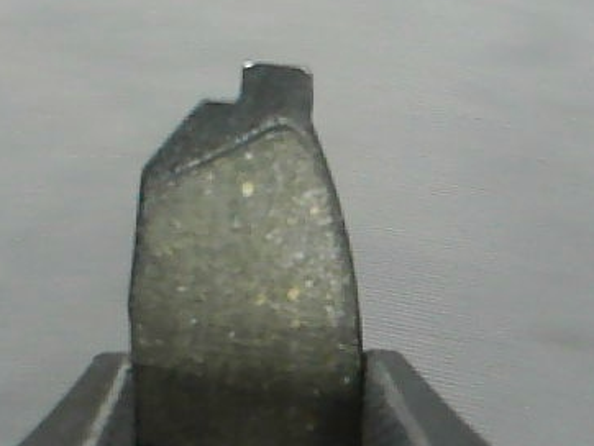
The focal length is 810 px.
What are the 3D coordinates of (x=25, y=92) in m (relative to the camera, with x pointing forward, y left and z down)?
(0.466, 0.159, -0.076)

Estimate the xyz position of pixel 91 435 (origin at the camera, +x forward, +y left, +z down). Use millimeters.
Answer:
(91, 23, 24)

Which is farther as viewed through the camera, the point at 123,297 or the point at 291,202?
the point at 123,297

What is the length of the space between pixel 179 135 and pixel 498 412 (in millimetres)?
255

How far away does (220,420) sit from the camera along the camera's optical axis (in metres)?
0.116

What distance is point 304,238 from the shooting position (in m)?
0.118

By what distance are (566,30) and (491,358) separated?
25.6 centimetres

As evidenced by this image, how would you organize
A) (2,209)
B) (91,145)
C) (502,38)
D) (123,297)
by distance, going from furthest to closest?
(502,38), (91,145), (2,209), (123,297)

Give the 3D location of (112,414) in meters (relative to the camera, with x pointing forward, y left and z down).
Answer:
(0.098, 0.022, 0.023)

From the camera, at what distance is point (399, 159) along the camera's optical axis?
0.436m

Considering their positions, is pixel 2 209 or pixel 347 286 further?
pixel 2 209

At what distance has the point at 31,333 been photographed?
356mm

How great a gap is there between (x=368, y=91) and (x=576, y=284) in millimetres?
164

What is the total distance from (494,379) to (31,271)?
215mm

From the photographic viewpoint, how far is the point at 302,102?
0.125 metres

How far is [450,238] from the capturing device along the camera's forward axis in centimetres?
39.9

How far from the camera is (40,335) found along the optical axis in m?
0.356

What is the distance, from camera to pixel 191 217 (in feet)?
0.385

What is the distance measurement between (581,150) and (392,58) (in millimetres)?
123

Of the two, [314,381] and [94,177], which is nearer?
[314,381]

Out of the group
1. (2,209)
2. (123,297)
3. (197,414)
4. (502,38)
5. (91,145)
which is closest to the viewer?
(197,414)

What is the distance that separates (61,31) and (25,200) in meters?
0.148

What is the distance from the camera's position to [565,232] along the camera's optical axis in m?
0.405
